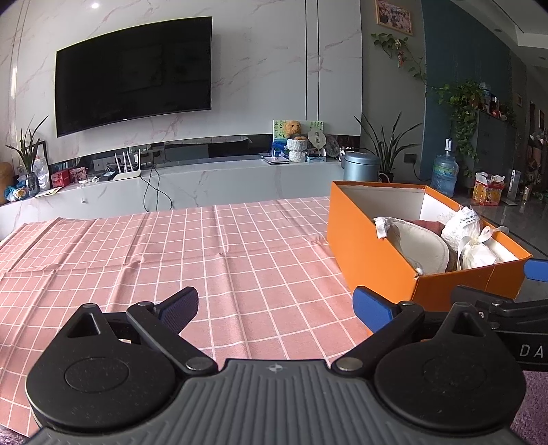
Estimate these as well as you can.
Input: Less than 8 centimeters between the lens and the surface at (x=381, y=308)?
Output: No.
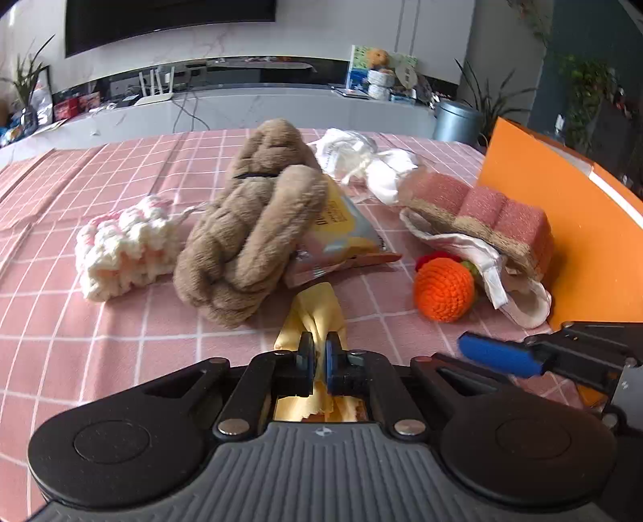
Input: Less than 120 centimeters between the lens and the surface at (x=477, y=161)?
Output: Yes.
